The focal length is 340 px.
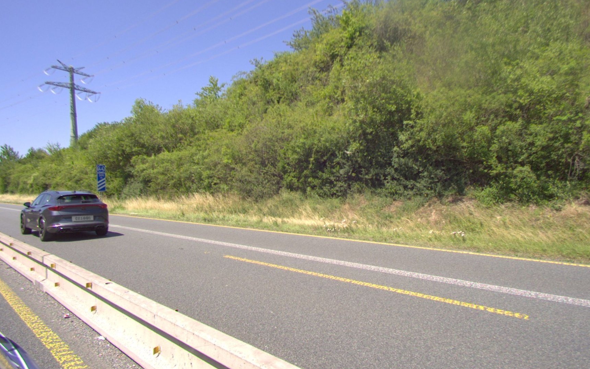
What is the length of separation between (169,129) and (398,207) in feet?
65.0

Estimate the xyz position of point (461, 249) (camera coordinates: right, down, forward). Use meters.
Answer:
(4.03, 1.52, 8.35)

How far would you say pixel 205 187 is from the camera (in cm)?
2135

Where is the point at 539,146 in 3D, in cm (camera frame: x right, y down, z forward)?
(731, -110, 1036)

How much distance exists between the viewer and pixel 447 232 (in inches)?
392

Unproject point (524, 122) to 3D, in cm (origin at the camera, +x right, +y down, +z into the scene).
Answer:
(715, -187, 1079)

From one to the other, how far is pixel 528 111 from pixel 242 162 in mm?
14496

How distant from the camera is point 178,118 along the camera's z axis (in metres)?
26.9

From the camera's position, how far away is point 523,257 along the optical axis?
23.6ft

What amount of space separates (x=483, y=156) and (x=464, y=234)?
343cm

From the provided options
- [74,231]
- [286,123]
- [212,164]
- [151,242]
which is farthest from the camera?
[212,164]

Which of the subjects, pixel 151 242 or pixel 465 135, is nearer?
pixel 151 242

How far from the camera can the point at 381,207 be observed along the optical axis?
513 inches

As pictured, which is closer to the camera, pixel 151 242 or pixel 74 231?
pixel 74 231

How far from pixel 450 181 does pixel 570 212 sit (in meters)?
3.62

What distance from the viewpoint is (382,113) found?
1351cm

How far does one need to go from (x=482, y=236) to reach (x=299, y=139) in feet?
32.0

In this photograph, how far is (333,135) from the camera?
14.9 metres

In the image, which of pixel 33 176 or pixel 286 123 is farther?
pixel 33 176

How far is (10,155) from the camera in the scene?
7361 cm

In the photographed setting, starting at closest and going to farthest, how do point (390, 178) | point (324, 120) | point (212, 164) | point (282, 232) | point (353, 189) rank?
point (282, 232)
point (390, 178)
point (353, 189)
point (324, 120)
point (212, 164)

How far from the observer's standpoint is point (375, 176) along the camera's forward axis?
44.7ft

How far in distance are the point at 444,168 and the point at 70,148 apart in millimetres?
72145
